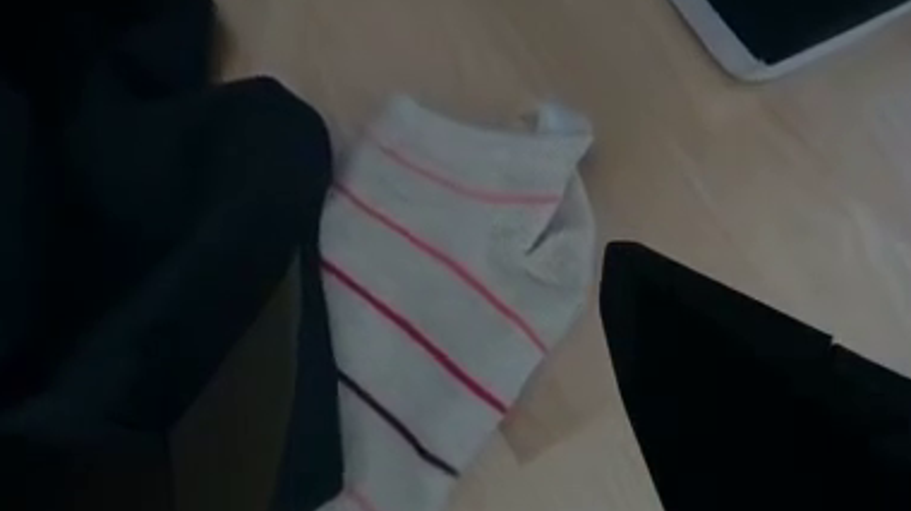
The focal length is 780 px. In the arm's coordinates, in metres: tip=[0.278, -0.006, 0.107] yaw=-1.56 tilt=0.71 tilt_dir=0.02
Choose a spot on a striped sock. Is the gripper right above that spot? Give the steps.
Striped sock: pixel (442, 274)
Spot straight below the gripper: (422, 346)
Offset right in the picture ≈ 0.005 m
Offset up in the picture ≈ 0.019 m
Picture right, in the arm's axes = (cos(yaw), sin(yaw)) = (cos(-1.56), sin(-1.56)) = (0.011, -1.000)
Picture up, in the arm's axes = (-sin(yaw), cos(yaw)) = (1.000, 0.011)
Move = offset right × picture right + offset up × picture up = 0.005 × (0.011, -1.000) + 0.019 × (1.000, 0.011) = (0.019, -0.005) m
New position = tip + move = (0.278, -0.006) + (0.019, -0.005) = (0.297, -0.011) m
Length of the move = √(0.019² + (-0.005)²) = 0.01965 m
Lined up (within 0.02 m)? 0.01965 < 0.02, so yes
